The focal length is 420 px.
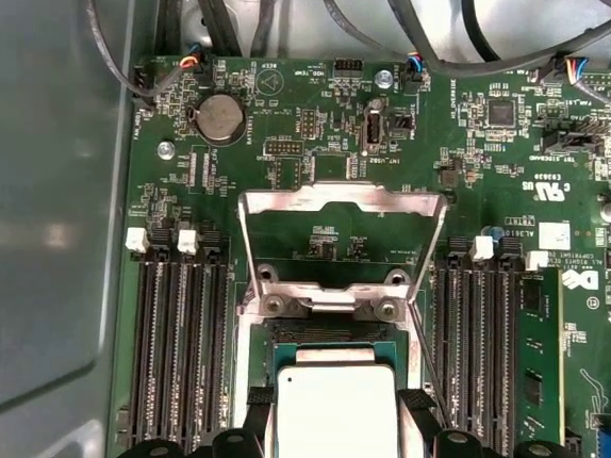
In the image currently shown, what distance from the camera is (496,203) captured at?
0.180 metres

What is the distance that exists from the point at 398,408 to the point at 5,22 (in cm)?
16.4

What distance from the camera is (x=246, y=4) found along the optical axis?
0.687ft

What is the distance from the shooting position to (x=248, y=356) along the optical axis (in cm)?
17.5

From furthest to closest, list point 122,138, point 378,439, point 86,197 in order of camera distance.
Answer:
point 122,138
point 86,197
point 378,439

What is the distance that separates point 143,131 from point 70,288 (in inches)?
2.96

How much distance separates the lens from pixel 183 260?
0.171m

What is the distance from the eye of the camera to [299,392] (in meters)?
0.142

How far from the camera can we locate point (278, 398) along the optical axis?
0.142 metres

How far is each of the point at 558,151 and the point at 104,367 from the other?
0.213 m

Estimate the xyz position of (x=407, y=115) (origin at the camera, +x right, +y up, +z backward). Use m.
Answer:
(0.044, 0.050, -0.184)

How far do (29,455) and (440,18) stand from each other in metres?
0.241

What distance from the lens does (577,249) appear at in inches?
7.00

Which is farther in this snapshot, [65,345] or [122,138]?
[122,138]

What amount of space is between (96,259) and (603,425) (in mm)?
216

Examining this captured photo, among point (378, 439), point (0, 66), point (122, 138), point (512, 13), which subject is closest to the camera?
point (0, 66)

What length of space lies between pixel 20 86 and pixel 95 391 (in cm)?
11.6

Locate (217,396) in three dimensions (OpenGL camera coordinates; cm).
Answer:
(-3.6, -6.9, -17.4)

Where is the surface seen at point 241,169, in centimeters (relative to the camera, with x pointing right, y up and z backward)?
(-2.8, 2.6, -18.4)

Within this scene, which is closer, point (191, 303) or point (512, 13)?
point (191, 303)

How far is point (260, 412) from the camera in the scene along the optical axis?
129 mm

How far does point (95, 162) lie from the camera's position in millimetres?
163

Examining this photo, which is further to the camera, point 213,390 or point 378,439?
point 213,390
